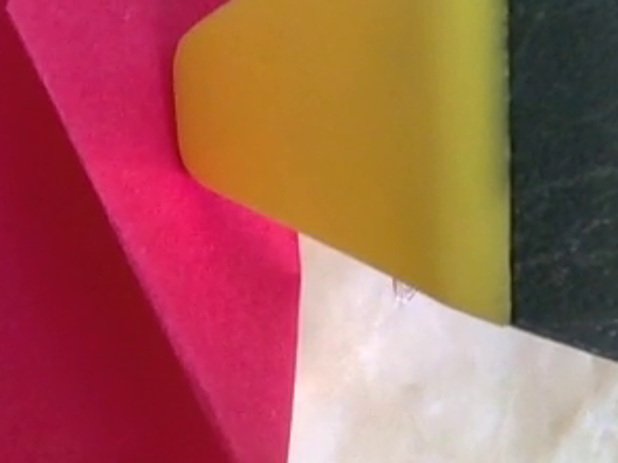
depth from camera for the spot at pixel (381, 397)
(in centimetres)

About 14.5 centimetres.

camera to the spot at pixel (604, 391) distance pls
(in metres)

I'd say 0.204 metres.

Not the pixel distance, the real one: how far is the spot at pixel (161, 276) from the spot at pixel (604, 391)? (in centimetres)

It's about 14.5 centimetres.

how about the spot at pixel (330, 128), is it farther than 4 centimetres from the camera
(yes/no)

yes

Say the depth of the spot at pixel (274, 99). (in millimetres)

77 millimetres from the camera.

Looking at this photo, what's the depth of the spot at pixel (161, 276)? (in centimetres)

9.6 centimetres.

